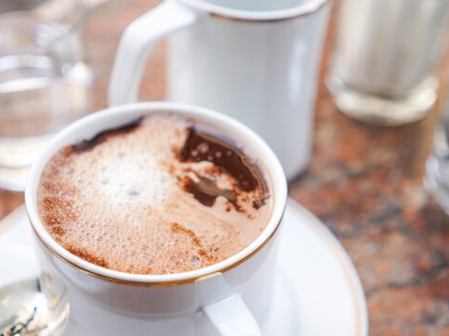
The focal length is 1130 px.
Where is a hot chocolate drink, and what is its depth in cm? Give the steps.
Pixel: (154, 197)
Edge pixels: (38, 199), (269, 197)
Size in pixels = √((269 − 38)² + (199 − 197)²) = 231 px
True size ≈ 7.4 cm
Depth = focal length × true size ÷ size in pixels = 1130 × 7.4 ÷ 231 = 36.2 cm
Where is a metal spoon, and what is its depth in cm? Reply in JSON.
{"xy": [12, 323], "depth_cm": 37.3}
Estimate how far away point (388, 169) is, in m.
0.485
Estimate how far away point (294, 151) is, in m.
0.460
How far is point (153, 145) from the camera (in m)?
0.382
